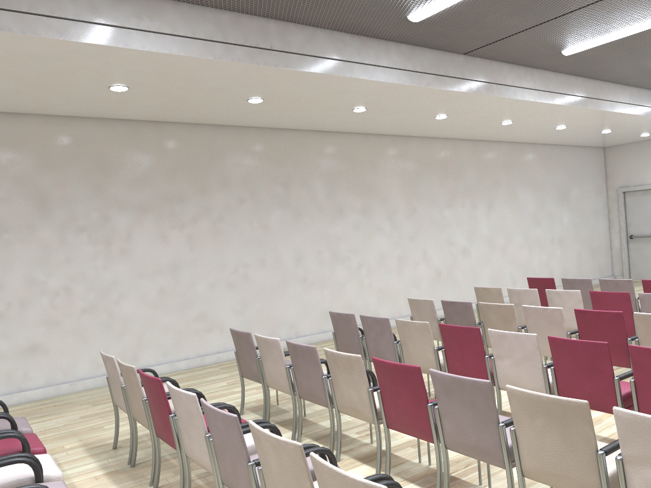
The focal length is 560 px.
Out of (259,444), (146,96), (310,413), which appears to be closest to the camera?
(259,444)

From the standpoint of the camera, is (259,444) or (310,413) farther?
(310,413)

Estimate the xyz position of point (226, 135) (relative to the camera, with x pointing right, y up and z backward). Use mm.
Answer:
(-1488, 1649, -8487)

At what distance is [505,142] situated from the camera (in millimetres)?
12370

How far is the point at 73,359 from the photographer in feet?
23.5

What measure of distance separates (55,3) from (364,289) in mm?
6665

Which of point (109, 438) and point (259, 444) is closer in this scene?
point (259, 444)

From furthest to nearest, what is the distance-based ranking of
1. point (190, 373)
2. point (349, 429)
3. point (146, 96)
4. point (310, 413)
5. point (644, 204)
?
point (644, 204), point (190, 373), point (146, 96), point (310, 413), point (349, 429)

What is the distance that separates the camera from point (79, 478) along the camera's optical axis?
4.36m

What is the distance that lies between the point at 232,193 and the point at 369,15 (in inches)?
142

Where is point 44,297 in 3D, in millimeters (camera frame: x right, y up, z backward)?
(-3478, -659, -6986)

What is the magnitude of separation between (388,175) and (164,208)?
4263 mm

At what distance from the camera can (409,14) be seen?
5947mm

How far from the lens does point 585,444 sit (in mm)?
2634

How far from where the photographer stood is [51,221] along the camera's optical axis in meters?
7.06

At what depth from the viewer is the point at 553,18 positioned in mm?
6377

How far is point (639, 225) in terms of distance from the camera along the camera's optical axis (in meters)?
14.2

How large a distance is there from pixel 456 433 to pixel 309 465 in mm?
898

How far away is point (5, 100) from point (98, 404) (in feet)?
11.7

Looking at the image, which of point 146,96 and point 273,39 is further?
point 146,96

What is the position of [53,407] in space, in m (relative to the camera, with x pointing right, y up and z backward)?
(-3.13, -1.87, -6.48)

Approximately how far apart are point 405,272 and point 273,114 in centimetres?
412

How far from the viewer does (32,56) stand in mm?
4970
